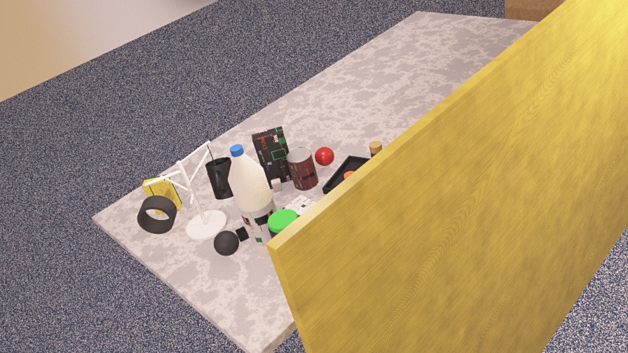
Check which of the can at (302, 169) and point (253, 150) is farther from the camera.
I think point (253, 150).

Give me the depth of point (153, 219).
1.38 m, roughly.

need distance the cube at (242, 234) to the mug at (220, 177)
Estimated: 0.16 m.

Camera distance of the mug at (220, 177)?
The camera is 1.36 m from the mug at (220, 177).

